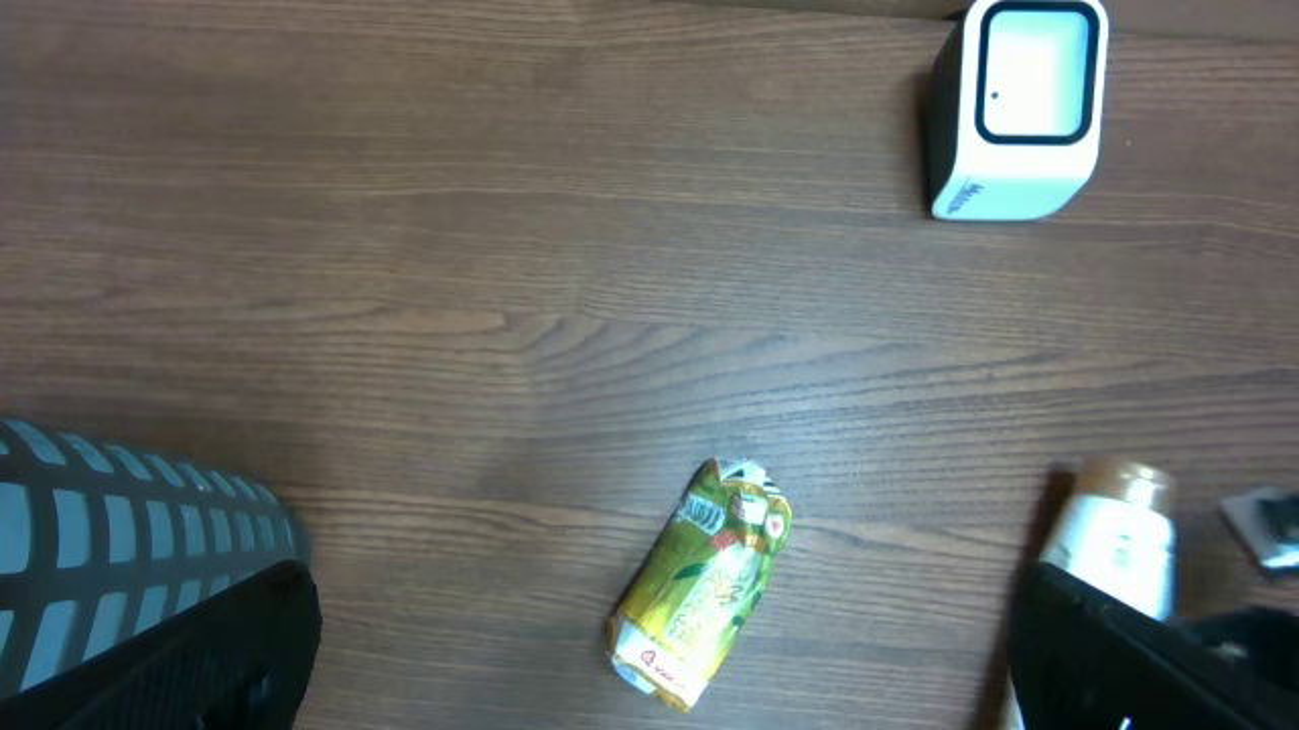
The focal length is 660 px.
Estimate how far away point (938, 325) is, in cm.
44.3
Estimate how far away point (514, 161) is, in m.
0.47
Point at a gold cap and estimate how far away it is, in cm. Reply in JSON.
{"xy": [1121, 479], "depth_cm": 38.9}
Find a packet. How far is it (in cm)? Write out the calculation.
Position in the image: (697, 589)
Edge pixels: (638, 689), (764, 474)
Size in the image = √((764 − 638)² + (689 − 474)²) = 249 px
Physical size ≈ 13.7 cm
Depth = focal length × physical size ÷ size in the image = 660 × 13.7 ÷ 249 = 36.3 cm
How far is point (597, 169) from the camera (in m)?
0.46
